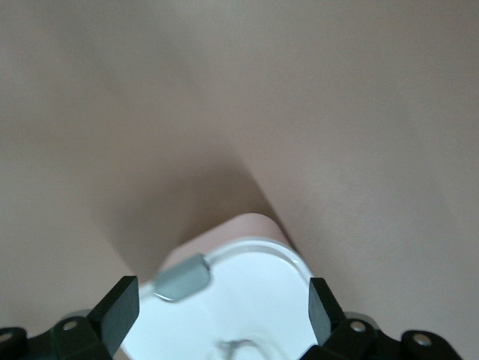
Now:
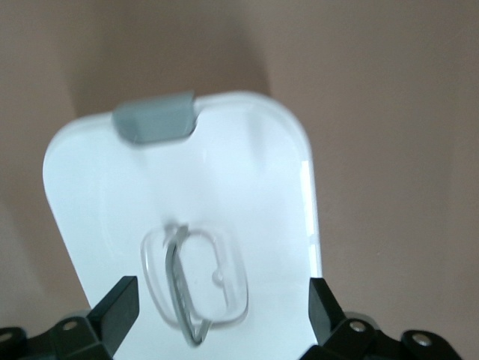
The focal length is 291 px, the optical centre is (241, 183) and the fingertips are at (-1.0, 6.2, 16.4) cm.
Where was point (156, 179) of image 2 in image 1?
[198, 317]
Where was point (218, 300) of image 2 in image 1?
out of view
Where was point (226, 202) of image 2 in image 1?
[255, 316]
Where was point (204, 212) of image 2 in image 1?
[242, 327]
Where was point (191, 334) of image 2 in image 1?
out of view
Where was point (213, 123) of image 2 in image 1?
[224, 268]
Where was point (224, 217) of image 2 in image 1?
[257, 326]
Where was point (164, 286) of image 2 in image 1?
out of view
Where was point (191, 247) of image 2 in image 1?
[241, 353]
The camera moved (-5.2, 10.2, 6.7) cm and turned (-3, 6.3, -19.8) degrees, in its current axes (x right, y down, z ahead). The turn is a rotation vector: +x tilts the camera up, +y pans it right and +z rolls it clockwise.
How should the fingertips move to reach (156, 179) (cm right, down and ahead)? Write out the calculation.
Match in image 1: (198, 317)
Lens distortion: small
Corrected for the turn = (198, 317) rotated by (3, -6.3, 19.8) degrees = (125, 275)
Disparity in y = 275 − 179 = 96 px
Pixels from centre = 275 − 183 = 92 px
Depth = (focal length × move down − pixels from centre × move ahead) / disparity = (291 × 10.2 − 92 × 6.7) / 96 = (2968.2 − 616.4) / 96 = 2351.8 / 96 = 24.5 cm
Right of the camera = (x − centre x) × depth / focal length = (156 − 241) × 24.5 / 291 = -7.2 cm
Down from the camera = (y − centre y) × depth / focal length = (179 − 183) × 24.5 / 291 = -0.3 cm
From the fingertips = (right, down, depth) − fingertips = (-7.2, -0.3, 24.5) − (-1.0, 6.2, 16.4) = (-6.2, -6.5, 8.1) cm
Would the fingertips close on that exact spot? no
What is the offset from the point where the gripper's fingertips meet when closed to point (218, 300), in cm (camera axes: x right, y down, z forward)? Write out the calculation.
Match in image 1: out of view, so can't triangulate
Estimated depth ≈ 29.1 cm
Right of the camera = (x − centre x) × depth / focal length = (218 − 241) × 29.1 / 291 = -2.3 cm
Down from the camera = (y − centre y) × depth / focal length = (300 − 183) × 29.1 / 291 = 11.7 cm
From the fingertips = (right, down, depth) − fingertips = (-2.3, 11.7, 29.1) − (-1.0, 6.2, 16.4) = (-1.3, 5.5, 12.7) cm
Would the fingertips close on that exact spot? no
